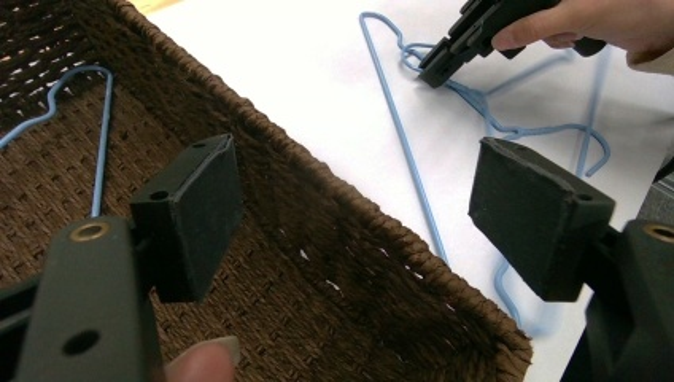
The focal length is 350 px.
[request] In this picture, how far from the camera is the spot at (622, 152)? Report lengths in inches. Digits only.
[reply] 13.0
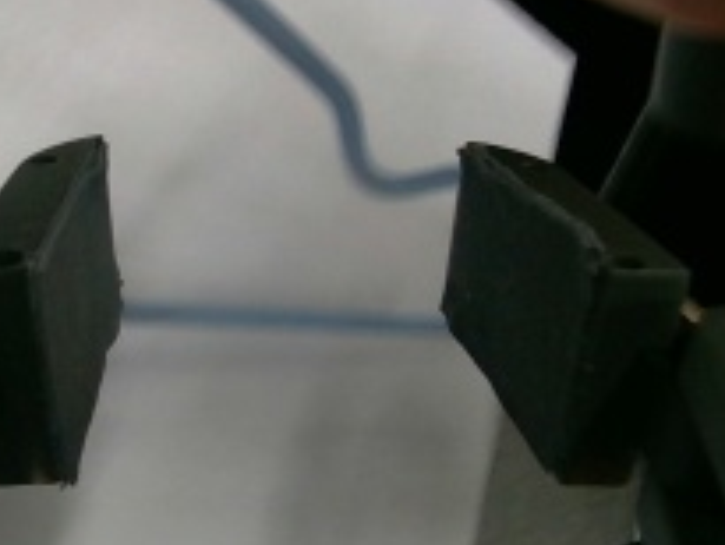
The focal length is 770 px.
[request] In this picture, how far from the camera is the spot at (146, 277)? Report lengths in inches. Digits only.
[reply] 6.6
